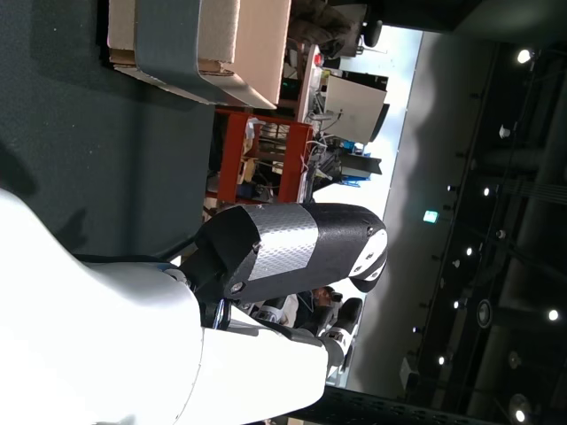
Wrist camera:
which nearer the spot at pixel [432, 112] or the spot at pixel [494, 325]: the spot at pixel [494, 325]
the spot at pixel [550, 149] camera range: 12.4 feet
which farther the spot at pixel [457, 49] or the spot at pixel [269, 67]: the spot at pixel [457, 49]
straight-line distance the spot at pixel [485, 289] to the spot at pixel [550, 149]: 5.8 feet
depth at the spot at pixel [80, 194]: 0.9 feet
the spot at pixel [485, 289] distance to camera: 13.9 feet
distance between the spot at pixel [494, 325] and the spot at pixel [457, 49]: 12.1 feet
